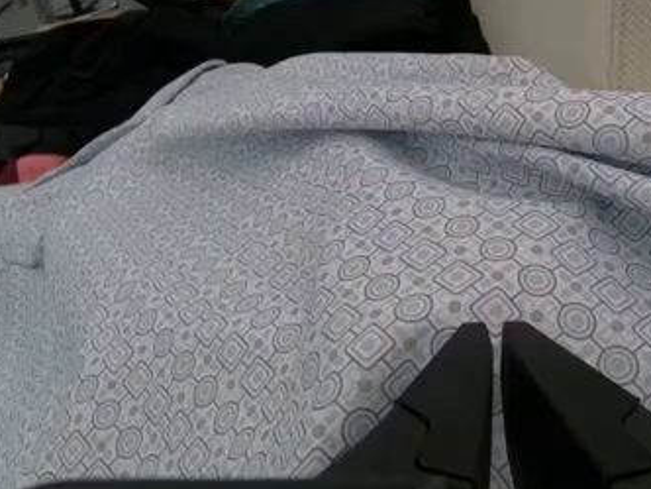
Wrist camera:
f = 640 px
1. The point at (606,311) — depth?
12.1cm
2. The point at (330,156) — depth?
18.9cm
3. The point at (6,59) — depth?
74.4cm
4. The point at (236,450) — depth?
15.7cm
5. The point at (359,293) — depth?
14.4cm
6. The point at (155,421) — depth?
17.7cm
